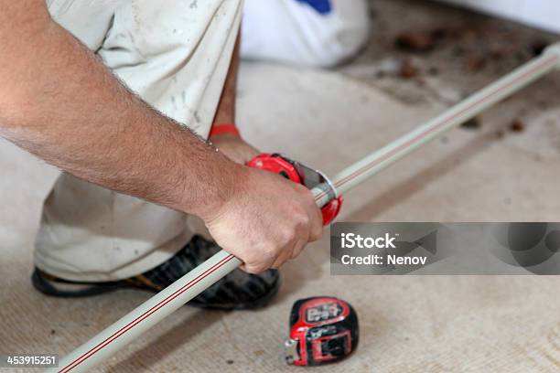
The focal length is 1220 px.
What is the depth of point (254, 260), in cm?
119.5
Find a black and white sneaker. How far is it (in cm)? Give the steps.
Location: (170, 272)
Opposite edges: (31, 280), (278, 282)
Size in pixels = √((278 - 31)² + (282 - 280)²) = 247 px
Physical size ≈ 28.7 cm
Distance = focal length × physical size / size in pixels = 1220 × 28.7 / 247 = 141.8 cm
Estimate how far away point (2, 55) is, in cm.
102.6
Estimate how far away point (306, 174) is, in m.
1.30
